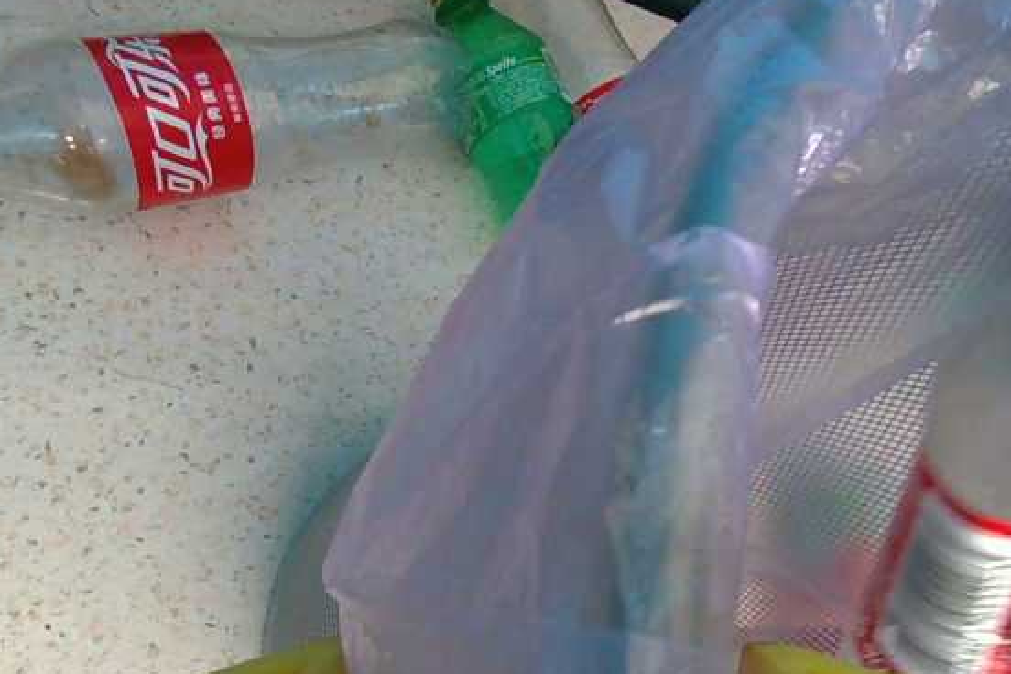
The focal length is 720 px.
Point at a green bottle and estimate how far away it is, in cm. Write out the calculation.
Location: (515, 107)
Opposite edges: (458, 104), (549, 61)
Size in the image = sqrt((549 - 458)^2 + (104 - 61)^2) = 101 px
Actual size: about 5.1 cm
Distance from the camera = focal length * actual size / size in the image = 720 * 5.1 / 101 = 36.4 cm
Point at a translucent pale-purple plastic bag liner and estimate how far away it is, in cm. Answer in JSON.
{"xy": [544, 559], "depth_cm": 7.0}
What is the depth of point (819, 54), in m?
0.081
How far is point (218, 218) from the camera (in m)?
0.318
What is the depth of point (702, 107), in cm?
7.6
